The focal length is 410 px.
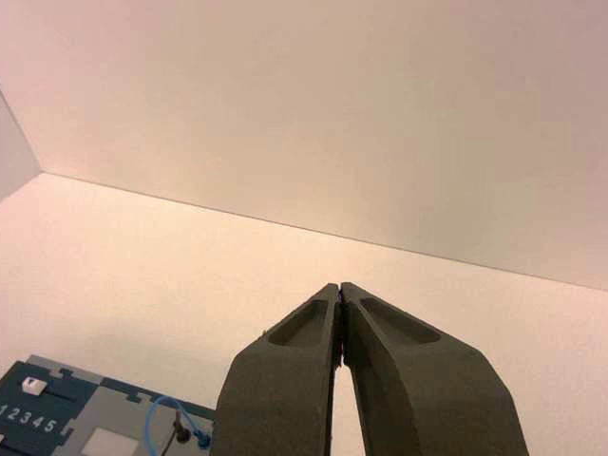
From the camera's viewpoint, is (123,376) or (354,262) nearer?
(123,376)

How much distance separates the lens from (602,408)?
0.475 m

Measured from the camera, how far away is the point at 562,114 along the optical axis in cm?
46.7

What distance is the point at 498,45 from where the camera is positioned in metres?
0.445

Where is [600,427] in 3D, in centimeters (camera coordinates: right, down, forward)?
(34.8, 23.5, 45.9)

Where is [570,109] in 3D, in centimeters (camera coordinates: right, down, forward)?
(31.1, -13.8, 46.0)

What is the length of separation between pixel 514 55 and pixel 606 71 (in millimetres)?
96

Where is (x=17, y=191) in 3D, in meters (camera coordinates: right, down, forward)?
(-0.583, -0.075, 0.833)

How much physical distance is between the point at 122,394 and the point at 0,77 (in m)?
0.656

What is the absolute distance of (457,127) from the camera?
1.703 ft

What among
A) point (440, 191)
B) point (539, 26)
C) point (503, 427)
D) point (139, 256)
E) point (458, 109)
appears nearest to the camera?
point (503, 427)

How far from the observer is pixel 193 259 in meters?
0.677

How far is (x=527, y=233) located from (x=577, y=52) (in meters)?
0.255

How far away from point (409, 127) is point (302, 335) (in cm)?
49.5

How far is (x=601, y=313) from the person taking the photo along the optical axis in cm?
57.4

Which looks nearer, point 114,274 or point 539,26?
point 539,26

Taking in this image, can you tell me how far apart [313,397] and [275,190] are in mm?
630

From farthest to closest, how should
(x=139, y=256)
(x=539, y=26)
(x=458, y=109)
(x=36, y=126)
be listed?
(x=36, y=126) > (x=139, y=256) > (x=458, y=109) > (x=539, y=26)

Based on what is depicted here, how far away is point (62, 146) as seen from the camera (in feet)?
2.650

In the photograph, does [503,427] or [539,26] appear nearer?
[503,427]

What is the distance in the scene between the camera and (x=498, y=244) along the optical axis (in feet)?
2.002

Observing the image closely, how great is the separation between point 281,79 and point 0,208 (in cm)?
63.1

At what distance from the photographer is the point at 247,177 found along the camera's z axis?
2.279 ft
